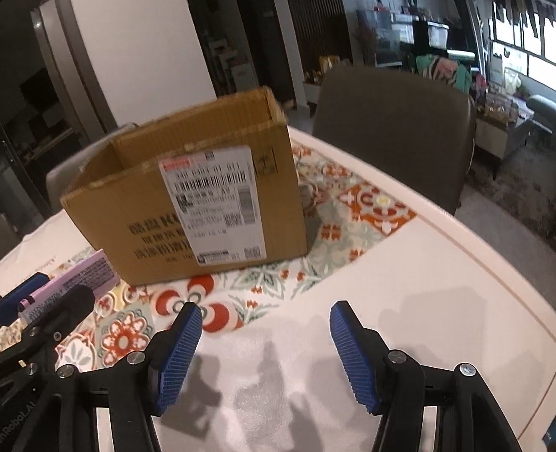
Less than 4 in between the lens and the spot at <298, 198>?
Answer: no
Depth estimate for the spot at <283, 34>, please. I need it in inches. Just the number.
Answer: 83.9
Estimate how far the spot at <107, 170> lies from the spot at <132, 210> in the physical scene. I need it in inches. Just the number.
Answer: 5.2
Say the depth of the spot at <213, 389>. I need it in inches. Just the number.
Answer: 7.3
